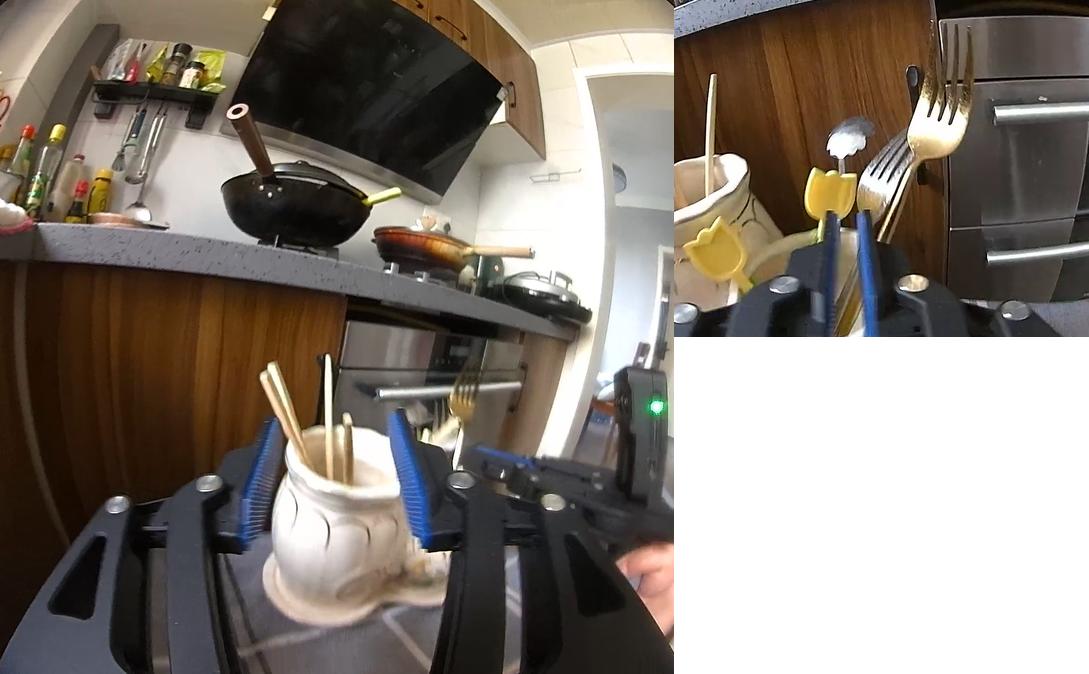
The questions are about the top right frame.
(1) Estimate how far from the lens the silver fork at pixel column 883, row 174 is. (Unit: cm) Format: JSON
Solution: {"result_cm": 15.1}
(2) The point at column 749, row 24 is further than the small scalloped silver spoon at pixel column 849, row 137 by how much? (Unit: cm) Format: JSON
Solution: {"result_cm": 19.5}
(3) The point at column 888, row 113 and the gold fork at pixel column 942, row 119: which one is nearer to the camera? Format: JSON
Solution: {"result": "gold fork at pixel column 942, row 119"}
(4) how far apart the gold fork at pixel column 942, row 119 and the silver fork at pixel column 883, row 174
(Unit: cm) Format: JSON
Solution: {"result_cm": 3.7}
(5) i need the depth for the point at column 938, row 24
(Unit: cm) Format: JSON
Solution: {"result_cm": 34.9}
